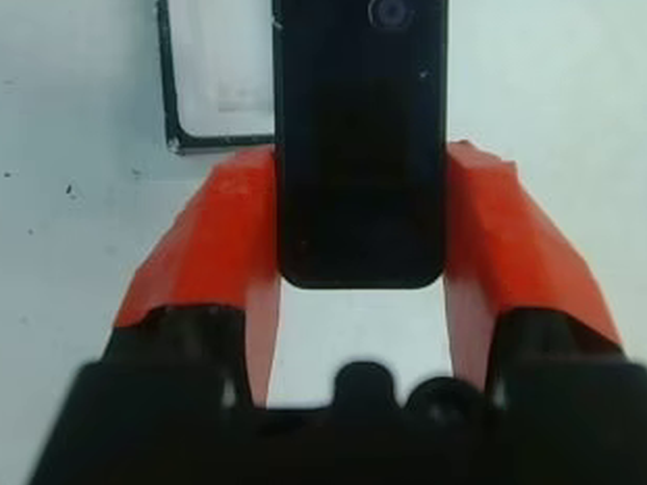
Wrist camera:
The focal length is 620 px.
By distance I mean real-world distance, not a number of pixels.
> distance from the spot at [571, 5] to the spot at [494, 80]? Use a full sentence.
The actual distance between the spot at [571, 5] and the spot at [494, 80] is close to 40mm.
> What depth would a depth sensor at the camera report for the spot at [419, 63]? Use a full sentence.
Seen from the camera, the spot at [419, 63] lies at a depth of 102mm.
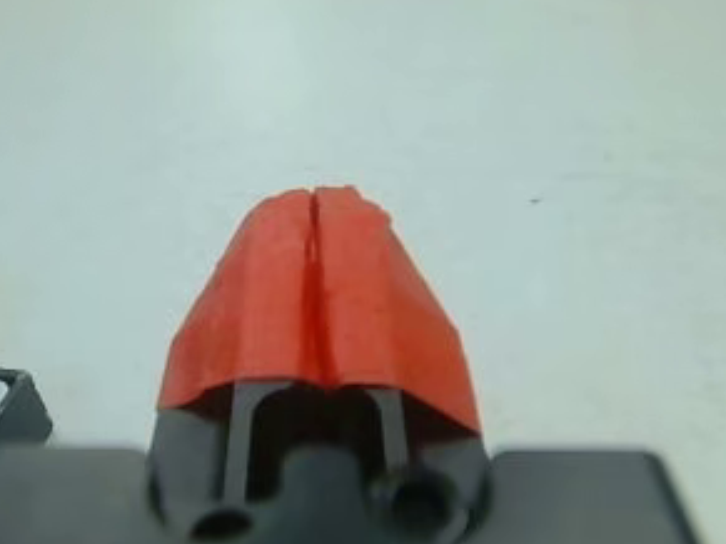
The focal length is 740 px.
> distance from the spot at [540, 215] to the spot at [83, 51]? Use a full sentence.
The actual distance between the spot at [540, 215] and the spot at [83, 51] is close to 310mm.
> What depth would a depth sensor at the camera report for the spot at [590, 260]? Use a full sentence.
Seen from the camera, the spot at [590, 260] lies at a depth of 235mm.
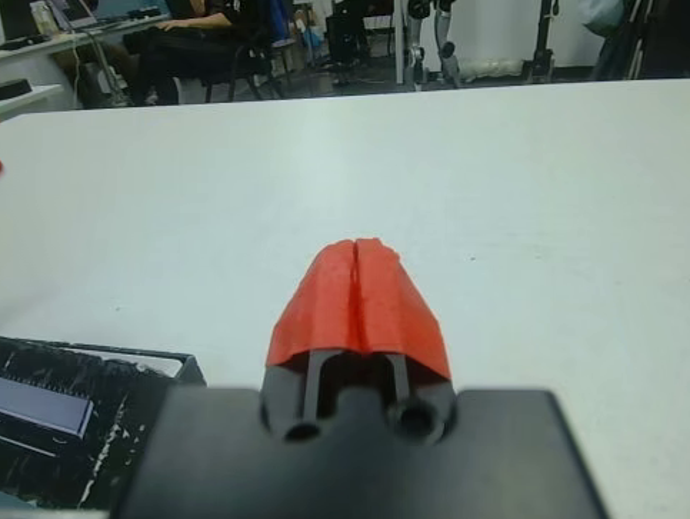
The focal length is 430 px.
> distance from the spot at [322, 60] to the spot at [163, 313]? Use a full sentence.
The actual distance between the spot at [322, 60] and the spot at [163, 313] is close to 3718mm.
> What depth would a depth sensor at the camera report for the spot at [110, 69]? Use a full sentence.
Seen from the camera, the spot at [110, 69] lies at a depth of 2847mm.
